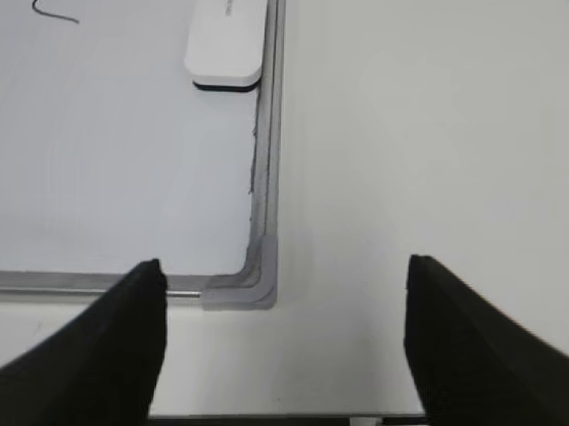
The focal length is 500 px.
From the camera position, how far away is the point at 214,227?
1.121 ft

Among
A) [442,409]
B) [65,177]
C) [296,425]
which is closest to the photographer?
[442,409]

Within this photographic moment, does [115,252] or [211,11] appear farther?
[211,11]

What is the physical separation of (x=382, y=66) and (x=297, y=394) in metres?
0.274

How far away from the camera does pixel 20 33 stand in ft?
1.418

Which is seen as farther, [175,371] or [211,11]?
[211,11]

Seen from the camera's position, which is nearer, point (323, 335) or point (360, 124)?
point (323, 335)

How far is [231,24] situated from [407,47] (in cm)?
15.5

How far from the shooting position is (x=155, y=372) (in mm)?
114

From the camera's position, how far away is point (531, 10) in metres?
0.460

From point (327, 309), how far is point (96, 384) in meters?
0.244

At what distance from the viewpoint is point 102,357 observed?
0.281 feet

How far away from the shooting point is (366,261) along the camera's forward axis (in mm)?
336

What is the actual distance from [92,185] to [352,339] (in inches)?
8.19

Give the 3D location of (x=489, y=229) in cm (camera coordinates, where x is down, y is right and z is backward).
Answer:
(1.1, 14.2, -34.8)

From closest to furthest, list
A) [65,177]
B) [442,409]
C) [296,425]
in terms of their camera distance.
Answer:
[442,409]
[296,425]
[65,177]

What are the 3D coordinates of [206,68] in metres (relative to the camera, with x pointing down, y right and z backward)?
(-0.115, -0.062, -0.394)

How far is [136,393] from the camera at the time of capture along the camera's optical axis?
102 mm

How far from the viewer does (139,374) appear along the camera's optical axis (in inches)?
4.08

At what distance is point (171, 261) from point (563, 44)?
0.385m

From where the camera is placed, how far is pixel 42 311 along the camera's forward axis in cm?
31.6

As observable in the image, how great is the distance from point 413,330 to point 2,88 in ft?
1.328

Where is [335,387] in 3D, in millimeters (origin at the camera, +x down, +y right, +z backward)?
(100, 29, -296)
